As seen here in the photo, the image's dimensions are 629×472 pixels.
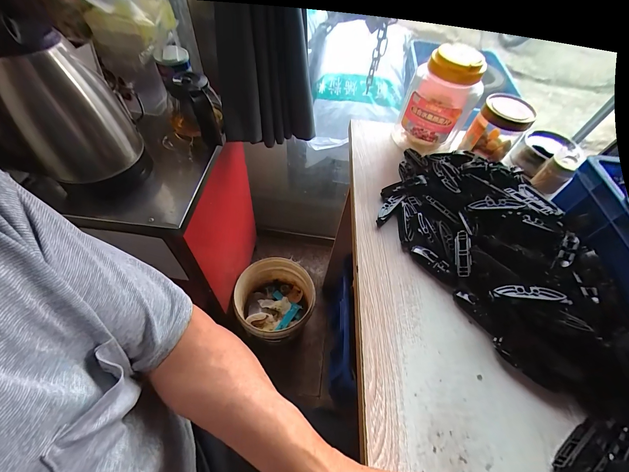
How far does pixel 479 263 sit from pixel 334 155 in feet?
2.68

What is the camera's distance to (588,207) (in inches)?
14.43

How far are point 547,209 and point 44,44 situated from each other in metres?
0.69

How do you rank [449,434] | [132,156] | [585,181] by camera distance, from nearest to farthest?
1. [449,434]
2. [585,181]
3. [132,156]

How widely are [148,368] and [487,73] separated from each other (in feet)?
4.55

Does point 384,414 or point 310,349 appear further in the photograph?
point 310,349

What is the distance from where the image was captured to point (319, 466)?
21.1cm

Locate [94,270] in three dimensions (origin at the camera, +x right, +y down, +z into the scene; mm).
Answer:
(-182, 28, 228)

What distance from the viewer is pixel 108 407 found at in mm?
216

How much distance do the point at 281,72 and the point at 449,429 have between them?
1.619 ft

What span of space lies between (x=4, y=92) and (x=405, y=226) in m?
0.56

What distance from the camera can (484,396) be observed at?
0.31 metres

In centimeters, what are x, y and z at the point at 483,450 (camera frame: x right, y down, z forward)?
(17.4, 22.0, 28.2)

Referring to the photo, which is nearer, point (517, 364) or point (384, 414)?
point (384, 414)

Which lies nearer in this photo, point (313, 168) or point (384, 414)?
point (384, 414)

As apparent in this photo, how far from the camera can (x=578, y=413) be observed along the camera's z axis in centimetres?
30.8

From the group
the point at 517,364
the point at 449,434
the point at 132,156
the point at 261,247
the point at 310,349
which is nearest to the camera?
the point at 449,434

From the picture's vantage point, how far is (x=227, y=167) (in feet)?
2.23

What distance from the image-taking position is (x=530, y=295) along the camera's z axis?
0.32 meters

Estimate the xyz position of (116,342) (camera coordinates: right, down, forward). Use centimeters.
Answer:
(-17.5, 9.4, 24.3)

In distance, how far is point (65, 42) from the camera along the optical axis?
35.2 cm

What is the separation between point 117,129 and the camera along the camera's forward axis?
0.45m

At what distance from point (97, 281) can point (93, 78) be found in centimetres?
33.1
